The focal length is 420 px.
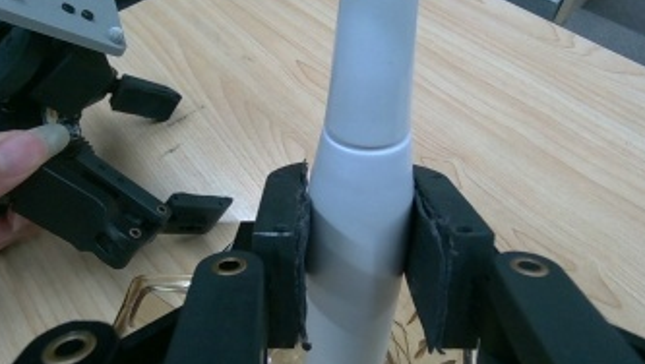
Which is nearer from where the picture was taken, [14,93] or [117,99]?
[14,93]

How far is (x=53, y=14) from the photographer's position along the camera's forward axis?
14.9cm

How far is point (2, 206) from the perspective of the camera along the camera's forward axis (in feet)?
0.654

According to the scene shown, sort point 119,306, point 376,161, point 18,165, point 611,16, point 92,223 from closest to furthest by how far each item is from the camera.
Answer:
point 376,161
point 18,165
point 92,223
point 119,306
point 611,16

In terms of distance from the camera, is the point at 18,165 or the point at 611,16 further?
the point at 611,16

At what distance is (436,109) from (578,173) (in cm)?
9.7

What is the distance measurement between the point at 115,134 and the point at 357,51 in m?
0.260

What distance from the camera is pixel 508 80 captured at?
1.010 ft

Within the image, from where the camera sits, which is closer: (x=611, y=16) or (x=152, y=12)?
(x=152, y=12)

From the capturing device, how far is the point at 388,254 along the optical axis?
0.091 meters

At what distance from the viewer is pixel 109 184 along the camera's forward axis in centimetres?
19.1

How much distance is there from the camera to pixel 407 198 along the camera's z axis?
0.288ft

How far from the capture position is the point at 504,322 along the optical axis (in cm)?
6.5

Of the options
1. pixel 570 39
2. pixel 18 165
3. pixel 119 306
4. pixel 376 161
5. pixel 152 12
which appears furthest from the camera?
pixel 152 12

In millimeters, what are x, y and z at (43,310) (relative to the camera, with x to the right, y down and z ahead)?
(-147, 68, 220)

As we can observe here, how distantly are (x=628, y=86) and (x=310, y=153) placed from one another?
0.772ft

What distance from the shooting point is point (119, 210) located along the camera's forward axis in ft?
0.616

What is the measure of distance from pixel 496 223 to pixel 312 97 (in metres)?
0.149

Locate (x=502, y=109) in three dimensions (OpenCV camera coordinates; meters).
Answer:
(0.125, -0.051, 0.292)

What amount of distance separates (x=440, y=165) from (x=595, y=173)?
9.5 cm

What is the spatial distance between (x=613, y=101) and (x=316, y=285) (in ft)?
0.974

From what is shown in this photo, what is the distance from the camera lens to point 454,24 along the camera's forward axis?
34.4 cm

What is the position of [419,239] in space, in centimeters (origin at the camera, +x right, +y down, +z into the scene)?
(2.0, 1.2, 8.8)
